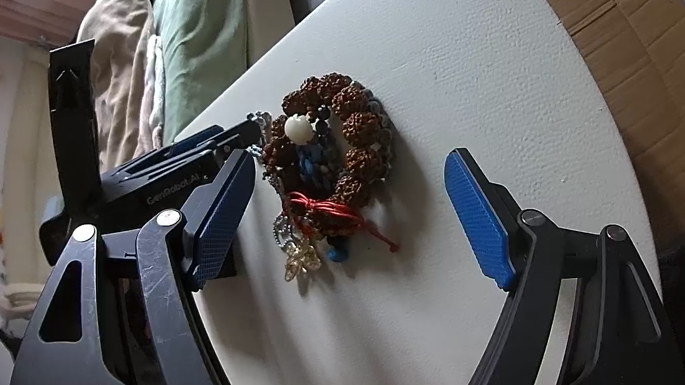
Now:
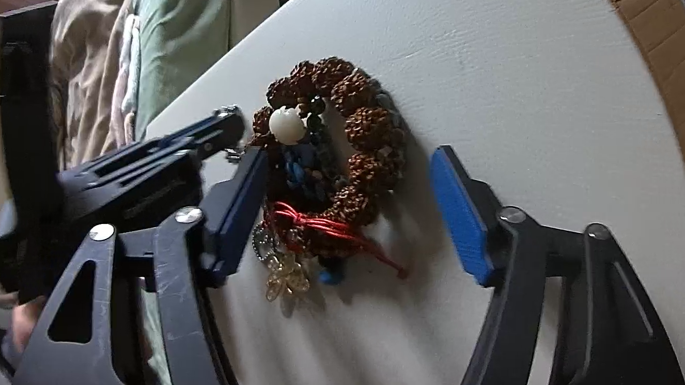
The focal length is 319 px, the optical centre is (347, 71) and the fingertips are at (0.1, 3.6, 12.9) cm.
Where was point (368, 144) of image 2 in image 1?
[361, 141]
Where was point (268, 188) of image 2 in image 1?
[285, 181]
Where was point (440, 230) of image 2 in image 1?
[425, 211]
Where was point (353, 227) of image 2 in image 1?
[353, 208]
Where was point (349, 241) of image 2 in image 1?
[349, 220]
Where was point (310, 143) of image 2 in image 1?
[318, 144]
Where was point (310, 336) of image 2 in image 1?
[323, 311]
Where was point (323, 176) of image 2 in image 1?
[329, 170]
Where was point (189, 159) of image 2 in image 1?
[211, 157]
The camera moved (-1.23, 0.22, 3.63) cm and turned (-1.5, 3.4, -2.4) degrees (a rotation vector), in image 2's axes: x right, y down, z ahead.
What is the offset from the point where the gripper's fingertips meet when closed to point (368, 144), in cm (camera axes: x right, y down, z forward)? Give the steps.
Match in image 1: (361, 141)
Lens distortion: small
With the camera's turn undone = (361, 141) rotated by (1.5, -3.4, 2.4) degrees = (339, 132)
Disparity in x = 339 - 368 = -29 px
Pixels from centre = 339 - 347 = -8 px
Depth = (focal length · move right - pixels from centre · move ahead) / disparity = (319 · (-1.23) - (-8) · 3.63) / (-29) = (-392.37 - (-29.04)) / (-29) = -363.33 / (-29) = 12.5 cm
Right of the camera = (x - centre x) · depth / focal length = (368 - 347) · 12.5 / 319 = 0.8 cm
Down from the camera = (y - centre y) · depth / focal length = (144 - 71) · 12.5 / 319 = 2.9 cm
From the fingertips = (right, down, depth) - fingertips = (0.8, 2.9, 12.5) - (0.1, 3.6, 12.9) = (0.7, -0.7, -0.4) cm
Between the fingers? yes
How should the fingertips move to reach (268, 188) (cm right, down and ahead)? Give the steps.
Match in image 1: (285, 181)
Lens distortion: small
With the camera's turn undone = (285, 181) rotated by (1.5, -3.4, 2.4) degrees = (261, 170)
Disparity in y = 170 - 188 = -18 px
Pixels from centre = 170 - 71 = 99 px
Depth = (focal length · move down - pixels from centre · move ahead) / disparity = (319 · 0.22 - 99 · 3.63) / (-18) = (70.18 - 359.37) / (-18) = -289.19 / (-18) = 16.1 cm
Right of the camera ≈ -4.2 cm
Down from the camera ≈ 6.3 cm
From the fingertips = (right, down, depth) - fingertips = (-4.2, 6.3, 16.1) - (0.1, 3.6, 12.9) = (-4.3, 2.7, 3.2) cm
Between the fingers? no
